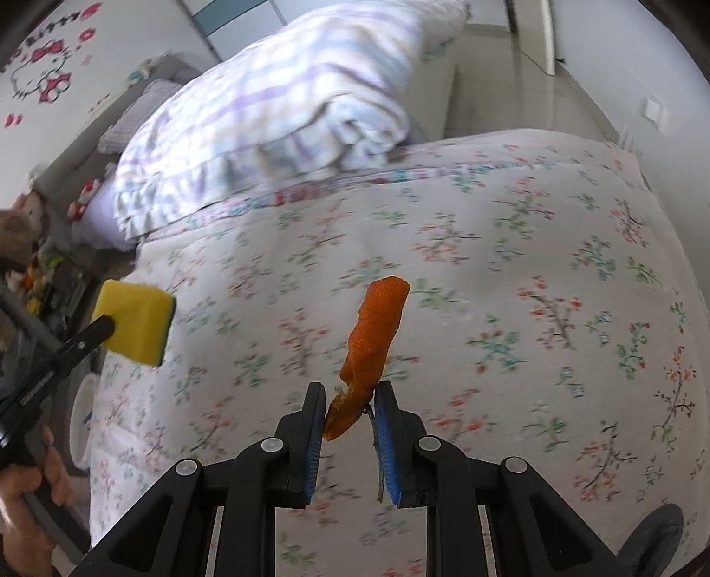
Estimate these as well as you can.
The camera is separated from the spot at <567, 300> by 17 centimeters.
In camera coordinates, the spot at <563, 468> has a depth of 12 centimeters.
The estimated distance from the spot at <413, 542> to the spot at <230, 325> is 25 centimeters.
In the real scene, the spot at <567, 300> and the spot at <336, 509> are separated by 22 centimeters, point to point.
